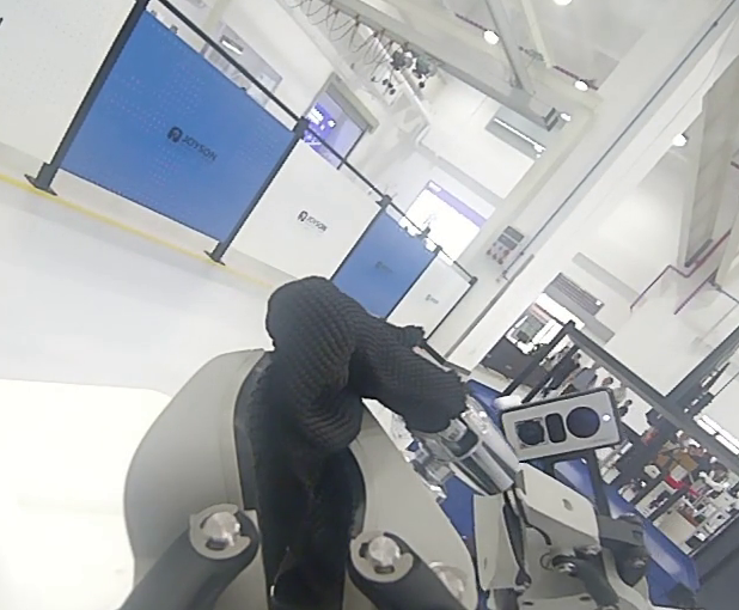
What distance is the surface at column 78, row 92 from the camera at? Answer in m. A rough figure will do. Roughly 3.16 m
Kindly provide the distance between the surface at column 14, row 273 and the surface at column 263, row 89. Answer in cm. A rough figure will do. Roughly 224 cm
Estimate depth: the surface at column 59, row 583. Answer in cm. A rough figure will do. Roughly 38 cm
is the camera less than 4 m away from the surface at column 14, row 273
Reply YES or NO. YES
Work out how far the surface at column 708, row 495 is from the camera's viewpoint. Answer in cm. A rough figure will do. Roughly 328 cm
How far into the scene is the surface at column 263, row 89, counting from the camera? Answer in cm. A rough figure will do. Roughly 396 cm
